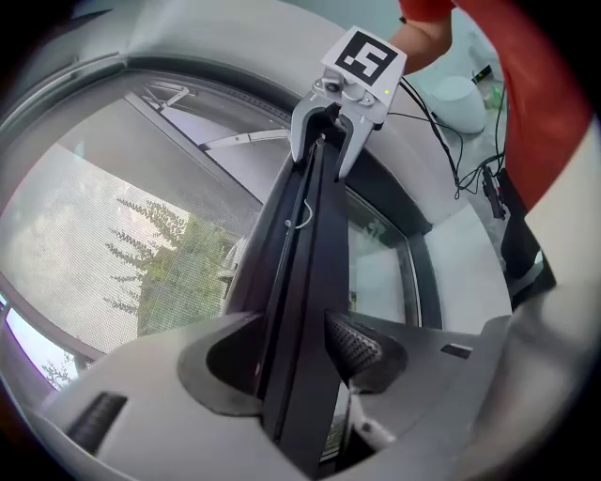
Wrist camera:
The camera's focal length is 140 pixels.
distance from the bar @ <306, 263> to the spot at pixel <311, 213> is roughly 5.3 centimeters
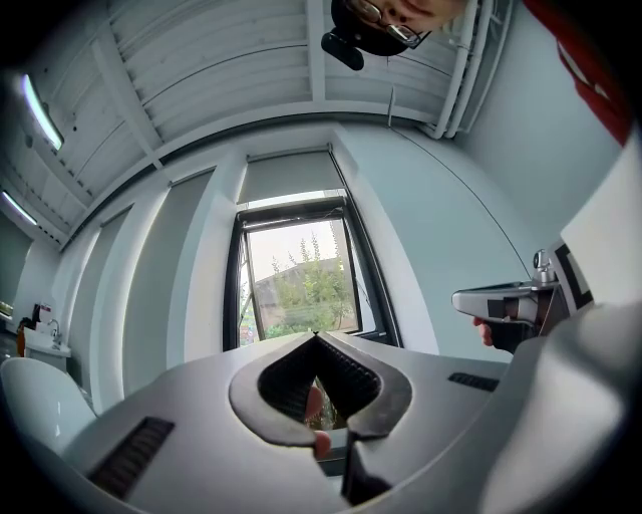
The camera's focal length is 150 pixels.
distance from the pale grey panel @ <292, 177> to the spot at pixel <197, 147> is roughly 114.3 centimeters
